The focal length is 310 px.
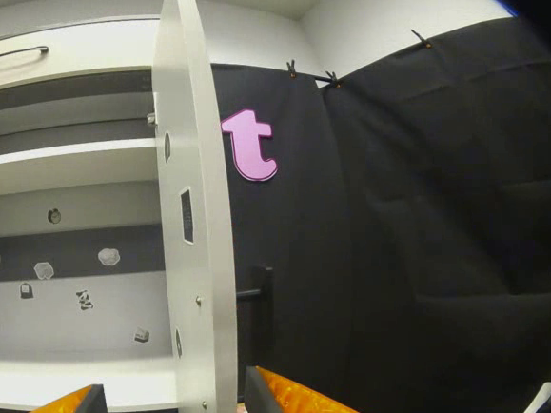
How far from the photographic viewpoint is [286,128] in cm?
99.5

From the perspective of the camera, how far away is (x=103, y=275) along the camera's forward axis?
545 millimetres

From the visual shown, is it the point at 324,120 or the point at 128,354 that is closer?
the point at 128,354

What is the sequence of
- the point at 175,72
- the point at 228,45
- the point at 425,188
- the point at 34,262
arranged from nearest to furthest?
the point at 175,72, the point at 34,262, the point at 425,188, the point at 228,45

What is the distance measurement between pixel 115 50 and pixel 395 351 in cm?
110.4

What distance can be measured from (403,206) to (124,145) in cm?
82.5

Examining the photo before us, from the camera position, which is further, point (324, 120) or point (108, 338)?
point (324, 120)

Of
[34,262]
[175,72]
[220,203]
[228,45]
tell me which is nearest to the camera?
[220,203]

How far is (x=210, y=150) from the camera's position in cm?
16.0

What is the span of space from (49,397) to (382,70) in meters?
1.311

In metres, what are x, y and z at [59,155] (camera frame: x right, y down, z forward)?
(-0.262, -0.086, 0.311)

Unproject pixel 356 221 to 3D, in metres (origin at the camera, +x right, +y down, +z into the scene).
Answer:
(0.286, 0.048, 1.044)

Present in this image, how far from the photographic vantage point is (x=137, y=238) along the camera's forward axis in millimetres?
594

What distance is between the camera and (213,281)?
0.492ft

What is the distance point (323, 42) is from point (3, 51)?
1.526 m

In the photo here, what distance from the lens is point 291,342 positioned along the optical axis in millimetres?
877

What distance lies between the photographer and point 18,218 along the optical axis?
468mm

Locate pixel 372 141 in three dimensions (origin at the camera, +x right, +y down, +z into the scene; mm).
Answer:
(347, -256, 1003)

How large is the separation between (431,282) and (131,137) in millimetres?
905

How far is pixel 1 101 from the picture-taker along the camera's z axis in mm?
310

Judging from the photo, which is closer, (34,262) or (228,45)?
(34,262)

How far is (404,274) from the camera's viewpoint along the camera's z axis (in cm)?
88.5

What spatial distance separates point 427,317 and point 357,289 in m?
0.289
